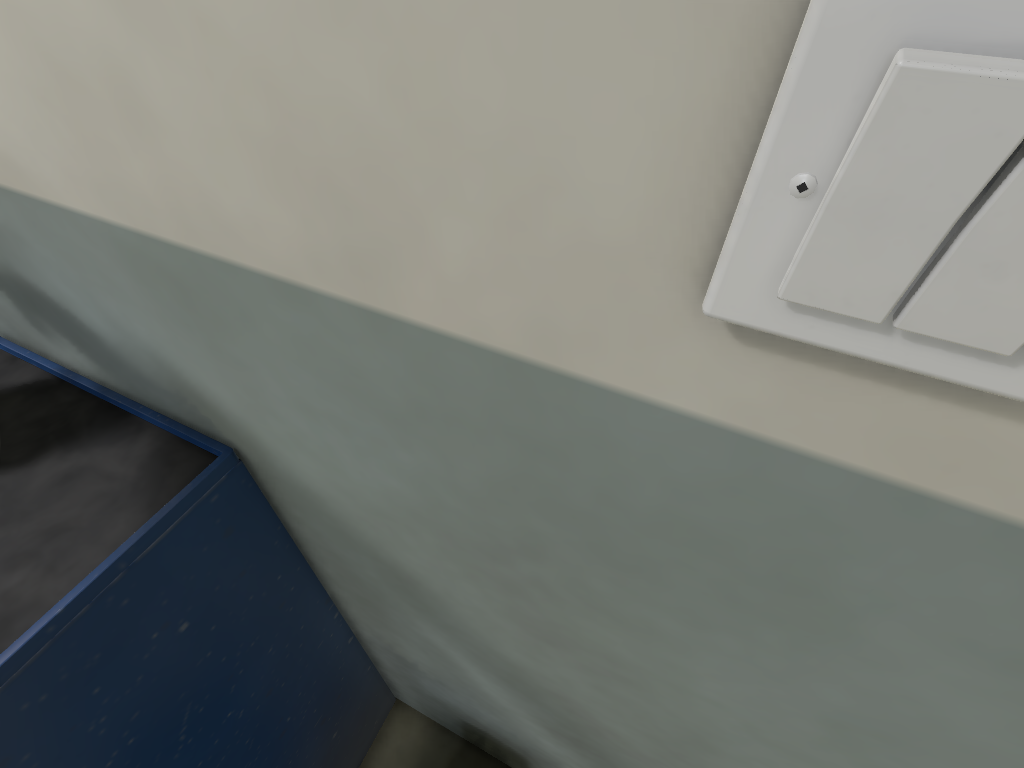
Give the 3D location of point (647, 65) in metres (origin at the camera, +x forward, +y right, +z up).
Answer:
(0.121, 0.034, 0.079)

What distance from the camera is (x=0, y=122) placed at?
26.9cm

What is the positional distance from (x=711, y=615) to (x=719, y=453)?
0.451 feet

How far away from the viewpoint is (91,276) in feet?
1.145

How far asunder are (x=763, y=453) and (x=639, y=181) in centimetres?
11.2

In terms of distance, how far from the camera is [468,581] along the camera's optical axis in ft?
1.374

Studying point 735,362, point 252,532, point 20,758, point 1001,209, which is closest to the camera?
point 1001,209

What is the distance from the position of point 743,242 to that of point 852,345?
0.137ft

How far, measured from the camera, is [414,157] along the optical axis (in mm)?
168

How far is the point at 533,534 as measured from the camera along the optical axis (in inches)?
12.21

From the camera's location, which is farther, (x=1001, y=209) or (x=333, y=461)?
(x=333, y=461)

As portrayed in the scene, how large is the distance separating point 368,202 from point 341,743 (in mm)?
1080

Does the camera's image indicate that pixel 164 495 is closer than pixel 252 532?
Yes

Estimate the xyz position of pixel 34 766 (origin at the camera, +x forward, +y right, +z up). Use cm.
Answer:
(37.4, -36.4, -29.2)

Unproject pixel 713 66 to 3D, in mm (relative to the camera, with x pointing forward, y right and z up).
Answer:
(116, 48, 75)

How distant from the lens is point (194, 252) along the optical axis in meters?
0.269

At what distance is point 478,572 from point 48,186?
381mm

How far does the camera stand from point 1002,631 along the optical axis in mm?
191

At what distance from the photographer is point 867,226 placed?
4.29 inches

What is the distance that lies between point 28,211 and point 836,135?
0.452m

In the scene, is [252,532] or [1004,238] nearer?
[1004,238]

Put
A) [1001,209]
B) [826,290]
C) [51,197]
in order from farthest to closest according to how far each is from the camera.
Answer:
1. [51,197]
2. [826,290]
3. [1001,209]

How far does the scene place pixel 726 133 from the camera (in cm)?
12.3
